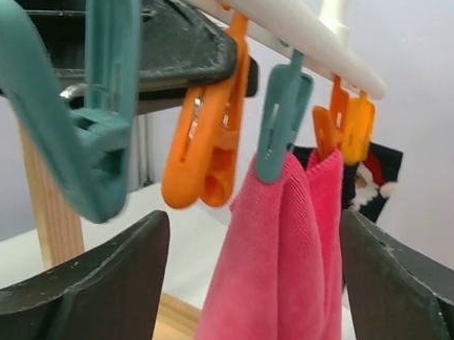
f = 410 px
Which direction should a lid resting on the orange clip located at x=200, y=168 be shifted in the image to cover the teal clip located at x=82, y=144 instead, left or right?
left
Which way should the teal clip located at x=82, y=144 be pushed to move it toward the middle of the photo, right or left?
right
